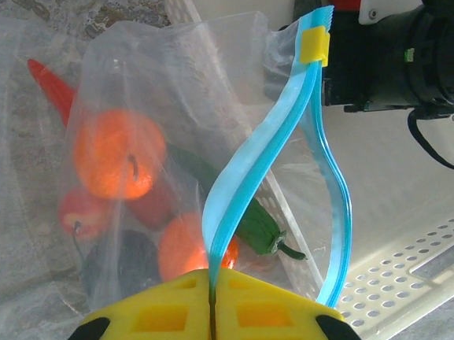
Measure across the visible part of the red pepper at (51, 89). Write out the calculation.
True size ≈ 2.1 cm
Endpoints: (44, 94), (64, 81)
Size in the image = sqrt((64 - 44)^2 + (94 - 81)^2) = 24 px
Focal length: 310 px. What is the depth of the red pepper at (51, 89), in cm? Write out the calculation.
Distance = focal length * true size / size in the image = 310 * 2.1 / 24 = 27.1 cm
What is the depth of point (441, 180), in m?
0.335
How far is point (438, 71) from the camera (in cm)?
15.6
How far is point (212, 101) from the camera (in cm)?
27.2
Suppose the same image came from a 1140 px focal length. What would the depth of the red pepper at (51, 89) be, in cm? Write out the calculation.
Distance = focal length * true size / size in the image = 1140 * 2.1 / 24 = 99.8 cm
